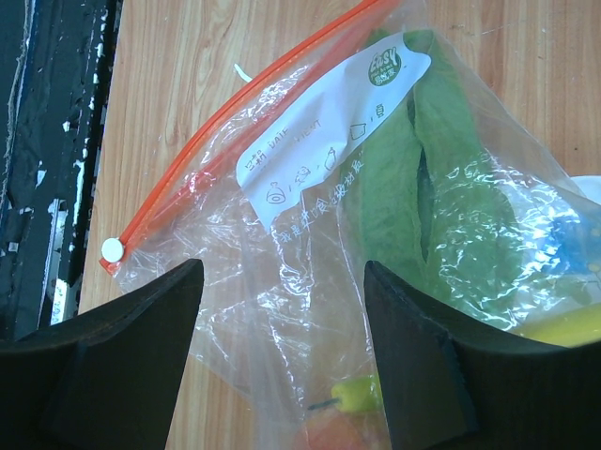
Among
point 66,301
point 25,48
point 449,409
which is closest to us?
point 449,409

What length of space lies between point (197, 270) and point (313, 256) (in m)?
0.066

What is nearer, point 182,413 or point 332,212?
point 332,212

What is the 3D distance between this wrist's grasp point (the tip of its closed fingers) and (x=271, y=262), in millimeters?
90

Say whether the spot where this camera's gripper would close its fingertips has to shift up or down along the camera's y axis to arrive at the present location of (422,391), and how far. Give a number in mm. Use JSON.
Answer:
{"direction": "down", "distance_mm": 19}

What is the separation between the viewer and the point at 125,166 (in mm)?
264

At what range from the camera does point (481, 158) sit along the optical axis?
0.164 metres

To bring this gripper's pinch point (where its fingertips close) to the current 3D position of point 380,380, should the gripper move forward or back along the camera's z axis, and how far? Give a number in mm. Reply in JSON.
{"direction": "back", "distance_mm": 28}

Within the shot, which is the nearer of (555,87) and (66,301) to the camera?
(555,87)

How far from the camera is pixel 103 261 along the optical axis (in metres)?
0.238

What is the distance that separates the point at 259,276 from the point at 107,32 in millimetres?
224

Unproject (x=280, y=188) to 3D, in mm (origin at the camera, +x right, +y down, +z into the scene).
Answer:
(-9, -18, 193)

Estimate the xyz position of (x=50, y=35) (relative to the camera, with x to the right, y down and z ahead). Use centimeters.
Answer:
(-19.6, -14.9, 28.6)

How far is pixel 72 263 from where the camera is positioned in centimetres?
26.5

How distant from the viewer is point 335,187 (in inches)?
7.68

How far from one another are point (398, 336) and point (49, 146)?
0.294 meters

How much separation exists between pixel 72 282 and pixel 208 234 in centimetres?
11.1

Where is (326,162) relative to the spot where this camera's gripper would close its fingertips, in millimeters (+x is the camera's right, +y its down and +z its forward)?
(21, -51, 44)

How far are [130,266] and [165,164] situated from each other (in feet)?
0.249

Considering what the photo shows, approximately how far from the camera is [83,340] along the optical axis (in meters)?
0.069

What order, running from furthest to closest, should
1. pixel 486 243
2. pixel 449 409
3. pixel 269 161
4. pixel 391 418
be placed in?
pixel 269 161, pixel 486 243, pixel 391 418, pixel 449 409

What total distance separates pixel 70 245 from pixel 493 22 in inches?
12.84

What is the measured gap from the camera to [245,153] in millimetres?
192

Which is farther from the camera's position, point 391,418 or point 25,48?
point 25,48

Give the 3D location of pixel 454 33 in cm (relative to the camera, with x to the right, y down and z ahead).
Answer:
(10.0, -12.2, 23.2)

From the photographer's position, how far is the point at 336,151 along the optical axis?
194mm

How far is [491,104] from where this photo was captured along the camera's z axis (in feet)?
0.726
